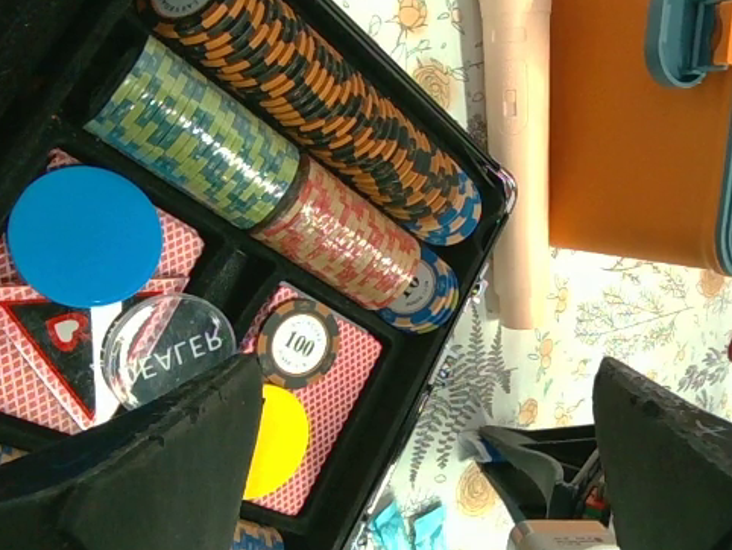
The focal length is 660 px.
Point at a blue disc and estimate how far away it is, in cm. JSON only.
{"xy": [85, 240], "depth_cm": 22.7}
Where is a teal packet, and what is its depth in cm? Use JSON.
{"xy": [430, 535], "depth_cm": 38.2}
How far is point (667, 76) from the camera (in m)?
0.285
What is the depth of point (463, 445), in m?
0.394
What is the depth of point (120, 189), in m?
0.234
